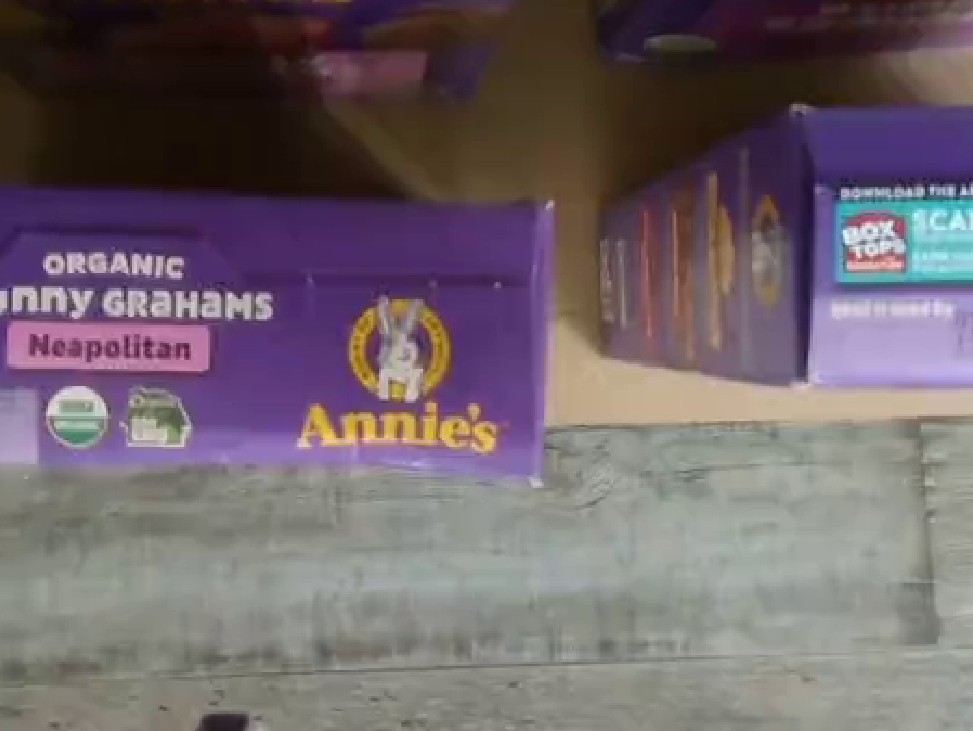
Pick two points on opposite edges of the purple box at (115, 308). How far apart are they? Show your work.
Actual span ≈ 4.3 cm
Edge pixels: (110, 466), (120, 193)
Apparent span = √((120 - 110)² + (466 - 193)²) = 273 px
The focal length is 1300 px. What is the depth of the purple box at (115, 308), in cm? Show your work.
Depth = focal length × actual span / apparent span = 1300 × 4.3 / 273 = 20.5 cm
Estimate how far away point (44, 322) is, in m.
0.204
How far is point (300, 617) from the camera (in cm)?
46.8
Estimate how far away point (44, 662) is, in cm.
47.0
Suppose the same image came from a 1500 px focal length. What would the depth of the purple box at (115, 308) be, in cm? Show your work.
Depth = focal length × actual span / apparent span = 1500 × 4.3 / 273 = 23.6 cm
